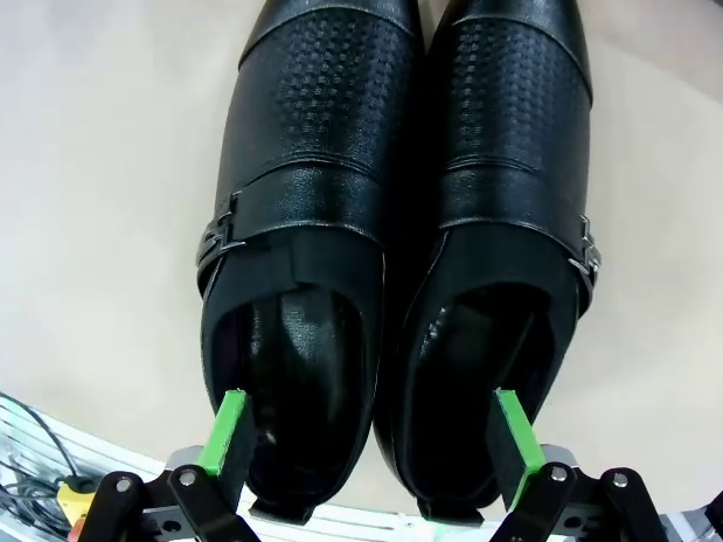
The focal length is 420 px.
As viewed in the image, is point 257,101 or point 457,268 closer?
point 457,268

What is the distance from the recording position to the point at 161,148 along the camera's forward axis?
0.204 meters

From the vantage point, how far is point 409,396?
13.2 centimetres

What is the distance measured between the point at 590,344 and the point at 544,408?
0.050 meters

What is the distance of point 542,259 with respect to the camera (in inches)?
4.80

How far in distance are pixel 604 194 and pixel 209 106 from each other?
0.710 ft

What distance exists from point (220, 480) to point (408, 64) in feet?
0.492

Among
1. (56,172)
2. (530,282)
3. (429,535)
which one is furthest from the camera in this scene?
(429,535)

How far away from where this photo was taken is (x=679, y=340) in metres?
0.224

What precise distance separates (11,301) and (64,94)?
15.6cm

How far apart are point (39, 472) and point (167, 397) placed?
1.578 ft

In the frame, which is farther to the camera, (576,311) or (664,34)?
(664,34)

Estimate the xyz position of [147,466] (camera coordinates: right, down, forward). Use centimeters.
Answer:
(-26.6, 24.1, 43.7)

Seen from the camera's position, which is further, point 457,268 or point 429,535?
point 429,535

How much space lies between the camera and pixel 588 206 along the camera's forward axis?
0.672 ft

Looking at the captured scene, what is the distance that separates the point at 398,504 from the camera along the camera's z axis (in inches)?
10.25

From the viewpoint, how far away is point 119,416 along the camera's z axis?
252 mm

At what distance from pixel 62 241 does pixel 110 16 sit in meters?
0.141

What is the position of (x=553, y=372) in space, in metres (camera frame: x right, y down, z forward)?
(0.070, 0.036, 0.139)

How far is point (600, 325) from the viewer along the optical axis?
0.223 m

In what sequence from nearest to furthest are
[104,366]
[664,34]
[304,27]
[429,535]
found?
1. [304,27]
2. [664,34]
3. [104,366]
4. [429,535]

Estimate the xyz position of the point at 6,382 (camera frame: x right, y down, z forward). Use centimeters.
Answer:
(-29.7, 9.1, 25.2)

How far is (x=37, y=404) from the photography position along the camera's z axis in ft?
0.838
